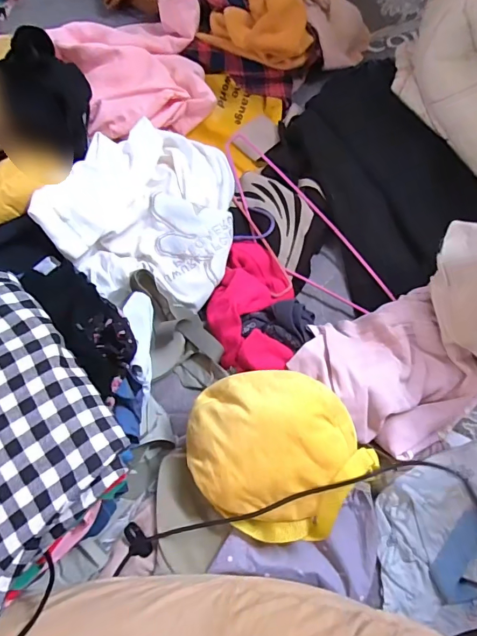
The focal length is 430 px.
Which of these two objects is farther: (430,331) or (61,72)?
(61,72)

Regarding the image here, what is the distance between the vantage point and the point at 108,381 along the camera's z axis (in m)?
0.504

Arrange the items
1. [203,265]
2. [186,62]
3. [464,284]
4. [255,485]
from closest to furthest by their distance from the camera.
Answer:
1. [255,485]
2. [464,284]
3. [203,265]
4. [186,62]

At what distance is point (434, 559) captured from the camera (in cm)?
48.2

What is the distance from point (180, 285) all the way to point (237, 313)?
93 millimetres

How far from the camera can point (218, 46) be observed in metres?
0.720

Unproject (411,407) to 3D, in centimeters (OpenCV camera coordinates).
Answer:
(20.4, 10.6, 50.5)

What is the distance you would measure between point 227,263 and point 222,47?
38.6 centimetres

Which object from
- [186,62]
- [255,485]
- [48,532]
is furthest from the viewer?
[186,62]

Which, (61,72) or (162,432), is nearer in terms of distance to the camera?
(162,432)

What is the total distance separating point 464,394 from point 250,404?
28.2 cm

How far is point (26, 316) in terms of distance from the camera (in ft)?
1.382

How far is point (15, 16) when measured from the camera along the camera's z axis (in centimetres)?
89.8

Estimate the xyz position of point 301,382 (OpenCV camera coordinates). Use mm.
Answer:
(67, 68, 454)

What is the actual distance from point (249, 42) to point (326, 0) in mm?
194

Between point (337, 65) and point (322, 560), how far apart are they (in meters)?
0.775

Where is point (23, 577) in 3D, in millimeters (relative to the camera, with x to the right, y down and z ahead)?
(-199, 241, 396)

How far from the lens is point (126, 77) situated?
0.725m

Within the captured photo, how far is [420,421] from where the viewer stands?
51.2cm

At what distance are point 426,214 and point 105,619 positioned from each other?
0.628 m

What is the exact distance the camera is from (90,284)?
570 mm

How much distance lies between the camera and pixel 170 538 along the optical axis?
495 mm

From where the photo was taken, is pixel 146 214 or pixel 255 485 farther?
pixel 146 214
